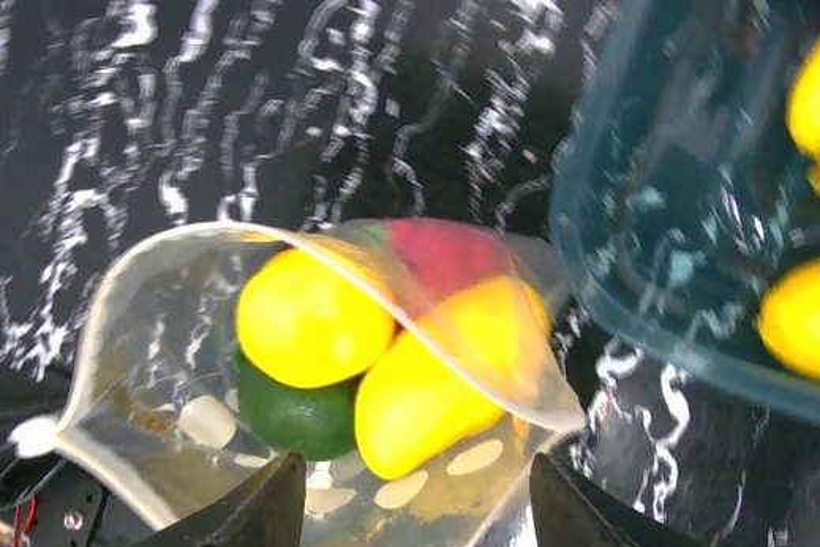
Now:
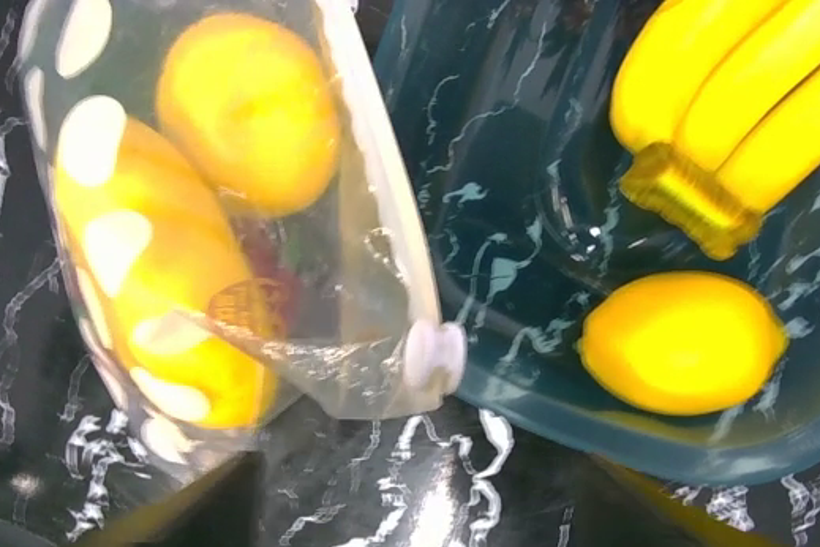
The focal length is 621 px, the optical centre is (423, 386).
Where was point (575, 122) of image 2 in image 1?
[747, 131]
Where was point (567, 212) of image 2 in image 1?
[736, 211]
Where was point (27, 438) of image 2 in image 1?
hidden
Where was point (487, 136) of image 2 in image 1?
[665, 148]
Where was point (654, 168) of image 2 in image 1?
out of view
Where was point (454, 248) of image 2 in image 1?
[636, 246]
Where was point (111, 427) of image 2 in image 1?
hidden
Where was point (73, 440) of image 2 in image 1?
hidden
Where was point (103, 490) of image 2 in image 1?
hidden
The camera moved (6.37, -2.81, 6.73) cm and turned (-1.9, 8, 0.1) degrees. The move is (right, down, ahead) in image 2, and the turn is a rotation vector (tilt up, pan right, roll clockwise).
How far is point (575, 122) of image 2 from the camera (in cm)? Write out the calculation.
In image 1: (747, 131)
Lens distortion: small
Corrected for the turn = (747, 131) rotated by (1.9, -8, -0.1) degrees = (647, 122)
Shift in x = 647 - 575 = 72 px
Pixels from centre = 647 - 423 = 224 px
Depth = (focal length * move right - pixels from centre * move ahead) / shift = (621 * 6.37 - 224 * 6.73) / 72 = (3955.77 - 1507.52) / 72 = 2448.25 / 72 = 34.0 cm
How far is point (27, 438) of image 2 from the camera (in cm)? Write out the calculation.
In image 1: hidden, so can't triangulate
Depth by eye: about 37.5 cm
